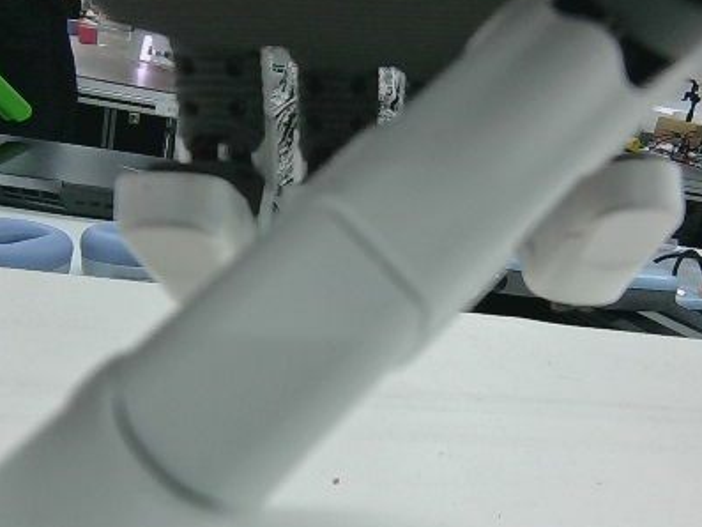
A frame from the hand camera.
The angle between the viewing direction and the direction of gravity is 74°.
